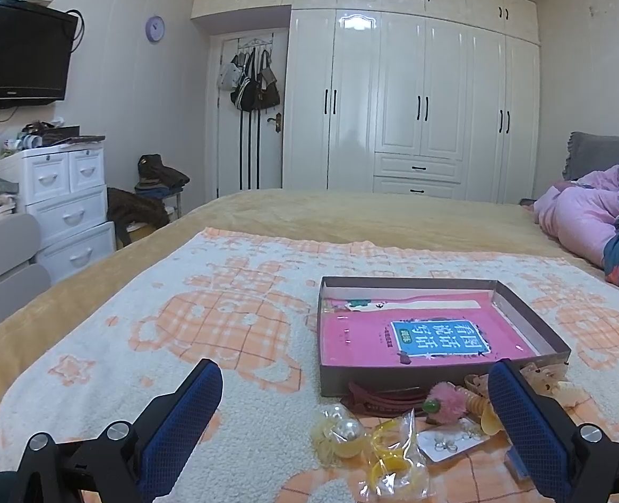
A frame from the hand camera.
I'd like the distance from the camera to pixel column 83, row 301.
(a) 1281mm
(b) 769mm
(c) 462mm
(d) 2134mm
c
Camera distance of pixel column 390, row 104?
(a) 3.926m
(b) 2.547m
b
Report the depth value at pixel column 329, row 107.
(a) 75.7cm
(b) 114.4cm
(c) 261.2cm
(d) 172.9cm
c
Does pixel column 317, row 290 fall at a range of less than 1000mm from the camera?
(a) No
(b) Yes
b
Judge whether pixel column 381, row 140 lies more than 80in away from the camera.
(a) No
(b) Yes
b
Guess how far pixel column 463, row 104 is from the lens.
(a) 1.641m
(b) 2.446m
b
